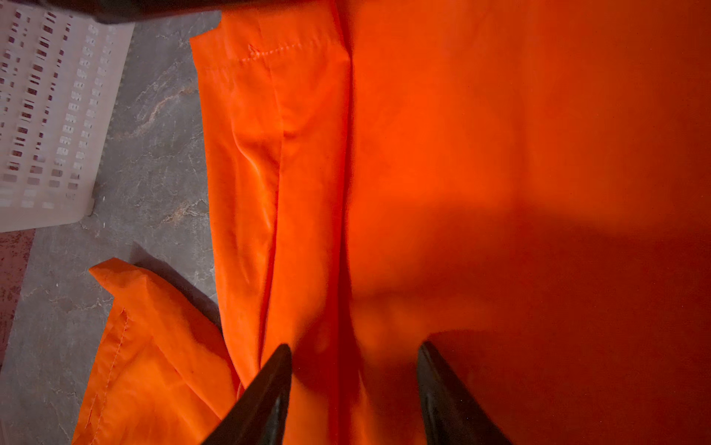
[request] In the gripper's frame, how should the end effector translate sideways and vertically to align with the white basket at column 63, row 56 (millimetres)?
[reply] left: 268 millimetres; up: 108 millimetres
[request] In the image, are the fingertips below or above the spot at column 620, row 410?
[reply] above
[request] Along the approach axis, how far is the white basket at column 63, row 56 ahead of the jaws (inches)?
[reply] about 8 inches
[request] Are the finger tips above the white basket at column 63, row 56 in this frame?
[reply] no
